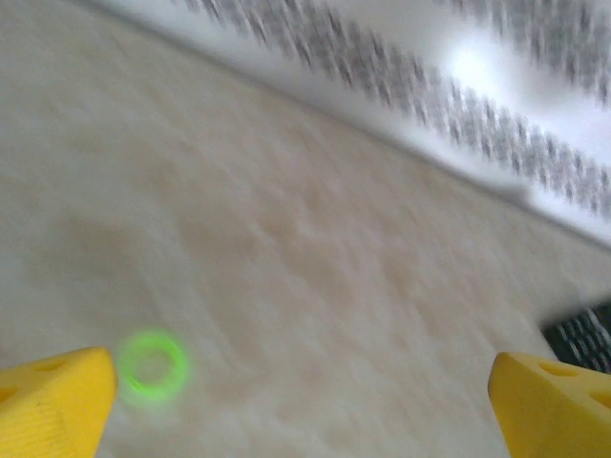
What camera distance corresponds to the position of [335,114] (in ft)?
1.663

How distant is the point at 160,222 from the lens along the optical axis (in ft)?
0.968

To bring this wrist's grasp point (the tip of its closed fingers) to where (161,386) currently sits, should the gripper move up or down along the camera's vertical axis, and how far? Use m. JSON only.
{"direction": "down", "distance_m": 0.060}

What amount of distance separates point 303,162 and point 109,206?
0.207 m

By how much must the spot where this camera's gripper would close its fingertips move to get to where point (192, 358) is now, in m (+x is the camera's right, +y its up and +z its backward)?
(-0.072, -0.049, -0.154)

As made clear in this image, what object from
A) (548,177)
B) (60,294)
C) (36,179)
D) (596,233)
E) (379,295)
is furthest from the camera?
(596,233)

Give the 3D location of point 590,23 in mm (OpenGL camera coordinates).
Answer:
(326, 234, -417)

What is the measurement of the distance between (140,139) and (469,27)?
1.248 ft

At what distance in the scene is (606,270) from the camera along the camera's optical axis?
610mm

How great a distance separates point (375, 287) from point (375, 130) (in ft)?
0.863

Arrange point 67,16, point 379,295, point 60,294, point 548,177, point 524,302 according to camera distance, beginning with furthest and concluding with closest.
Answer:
point 548,177
point 524,302
point 67,16
point 379,295
point 60,294

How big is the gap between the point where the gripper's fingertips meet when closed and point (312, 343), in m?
0.207

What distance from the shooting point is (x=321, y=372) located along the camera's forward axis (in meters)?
0.283

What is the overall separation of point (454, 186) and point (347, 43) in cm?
24.9

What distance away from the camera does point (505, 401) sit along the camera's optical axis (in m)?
0.088

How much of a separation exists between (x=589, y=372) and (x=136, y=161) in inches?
12.76

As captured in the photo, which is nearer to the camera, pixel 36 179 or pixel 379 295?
pixel 36 179

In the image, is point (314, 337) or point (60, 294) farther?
point (314, 337)

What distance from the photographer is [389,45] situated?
44.6 cm

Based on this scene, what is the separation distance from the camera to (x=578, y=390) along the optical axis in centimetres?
7.0

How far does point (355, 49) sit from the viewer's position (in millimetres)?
452

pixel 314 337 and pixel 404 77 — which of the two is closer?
pixel 314 337

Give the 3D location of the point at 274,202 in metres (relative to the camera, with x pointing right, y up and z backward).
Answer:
(-0.024, 0.028, -0.362)

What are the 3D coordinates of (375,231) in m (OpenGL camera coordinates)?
(0.082, 0.001, -0.404)

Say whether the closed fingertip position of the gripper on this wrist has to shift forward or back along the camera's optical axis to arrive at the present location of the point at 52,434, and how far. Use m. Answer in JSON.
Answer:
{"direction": "back", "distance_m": 0.021}

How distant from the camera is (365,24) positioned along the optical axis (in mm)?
429

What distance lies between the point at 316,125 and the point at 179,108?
169 mm
